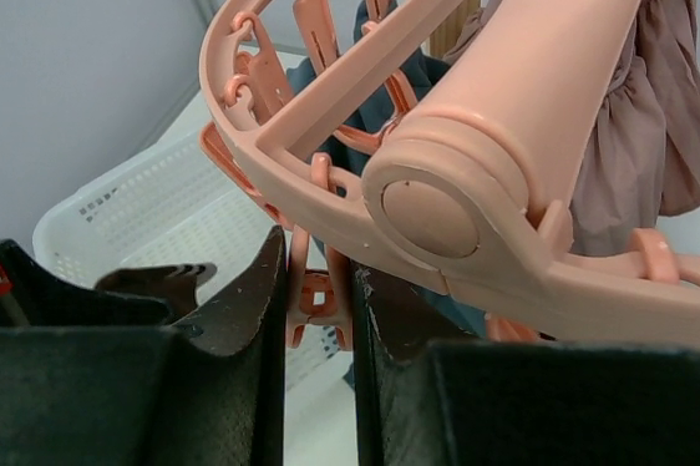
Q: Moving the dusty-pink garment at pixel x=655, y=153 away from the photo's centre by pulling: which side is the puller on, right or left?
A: right
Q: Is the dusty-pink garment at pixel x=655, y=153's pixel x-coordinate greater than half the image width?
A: yes
